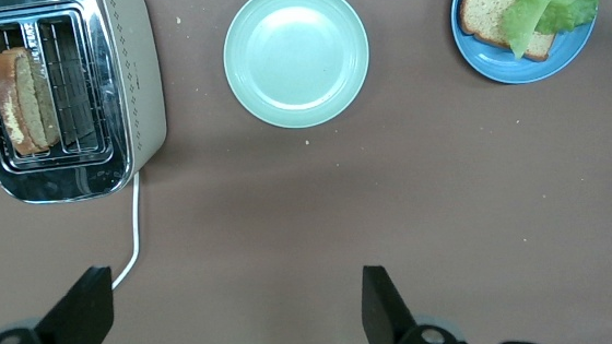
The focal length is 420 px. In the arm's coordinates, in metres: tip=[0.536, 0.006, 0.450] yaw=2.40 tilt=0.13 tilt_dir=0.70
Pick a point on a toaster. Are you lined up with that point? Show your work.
Toaster: pixel (81, 22)
Going straight down, the gripper lands at: (263, 91)
Error right in the picture ≈ -0.175 m
Error up in the picture ≈ 0.100 m
Picture right, in the arm's axes = (cos(yaw), sin(yaw)) = (cos(2.40), sin(2.40)) = (-0.737, 0.675)
Picture up, in the arm's axes = (-sin(yaw), cos(yaw)) = (-0.675, -0.737)
Move = error right × picture right + error up × picture up = -0.175 × (-0.737, 0.675) + 0.100 × (-0.675, -0.737) = (0.061, -0.192) m
Target = tip + move = (0.536, 0.006) + (0.061, -0.192) = (0.597, -0.186) m
Distance to move = √(0.061² + (-0.192)²) = 0.201 m
Lined up (within 0.02 m)? 0.201 ≥ 0.02, so no
